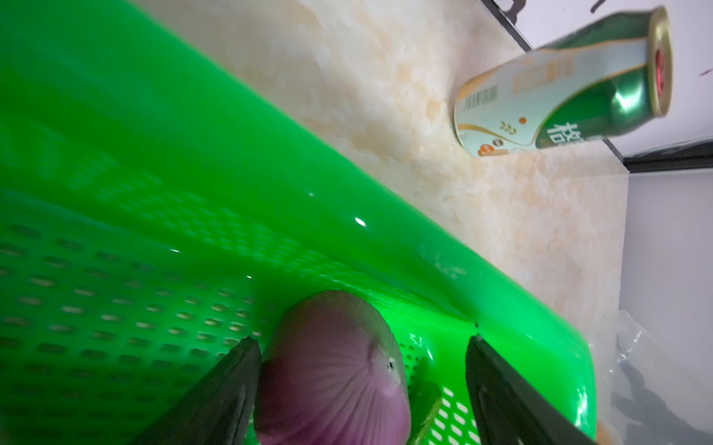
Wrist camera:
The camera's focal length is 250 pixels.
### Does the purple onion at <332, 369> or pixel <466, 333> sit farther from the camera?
pixel <466, 333>

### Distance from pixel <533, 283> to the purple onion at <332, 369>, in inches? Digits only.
12.4

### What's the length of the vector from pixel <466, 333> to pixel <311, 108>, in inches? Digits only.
7.1

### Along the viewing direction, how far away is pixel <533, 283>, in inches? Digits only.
12.2

